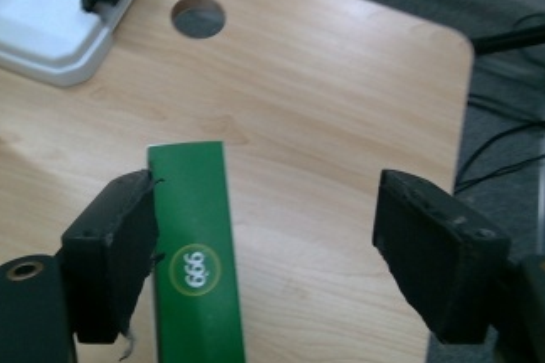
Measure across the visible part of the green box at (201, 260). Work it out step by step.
Physical size ≈ 2.4 cm
Edges: (159, 263), (233, 258)
Size in pixels = sqrt((233 - 159)^2 + (263 - 258)^2) = 74 px
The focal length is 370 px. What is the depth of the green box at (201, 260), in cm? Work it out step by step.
Distance from the camera = focal length * physical size / size in pixels = 370 * 2.4 / 74 = 12.0 cm
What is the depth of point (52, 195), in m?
0.264
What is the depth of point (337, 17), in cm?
34.0
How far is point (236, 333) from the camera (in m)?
0.113
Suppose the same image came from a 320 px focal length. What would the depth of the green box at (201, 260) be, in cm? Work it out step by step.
Distance from the camera = focal length * physical size / size in pixels = 320 * 2.4 / 74 = 10.4 cm
